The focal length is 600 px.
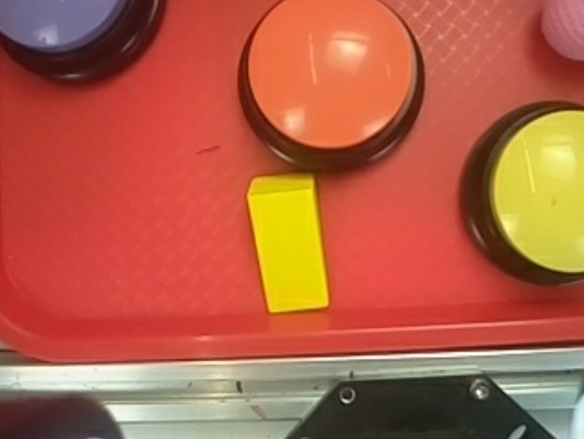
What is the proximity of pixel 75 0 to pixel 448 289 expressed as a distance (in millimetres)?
216

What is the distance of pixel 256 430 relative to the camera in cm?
28.1

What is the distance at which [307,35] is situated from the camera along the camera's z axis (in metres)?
0.26

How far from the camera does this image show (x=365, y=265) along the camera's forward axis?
28.6 cm

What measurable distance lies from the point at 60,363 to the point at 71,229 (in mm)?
64

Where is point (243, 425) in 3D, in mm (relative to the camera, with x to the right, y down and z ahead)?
(-23, 96, 281)

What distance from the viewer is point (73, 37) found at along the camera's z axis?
0.902 feet

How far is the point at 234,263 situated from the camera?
0.29 meters

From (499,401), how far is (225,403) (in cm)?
12.6

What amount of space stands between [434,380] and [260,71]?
15.8 centimetres

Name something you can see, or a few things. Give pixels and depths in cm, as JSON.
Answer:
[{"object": "block", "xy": [289, 242], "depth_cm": 27.4}]

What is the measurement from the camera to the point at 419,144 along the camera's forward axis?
287 millimetres

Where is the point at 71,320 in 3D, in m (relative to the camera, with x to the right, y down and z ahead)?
(-0.106, 0.048, 0.297)

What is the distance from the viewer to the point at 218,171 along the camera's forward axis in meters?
0.30

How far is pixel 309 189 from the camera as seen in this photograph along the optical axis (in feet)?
0.88
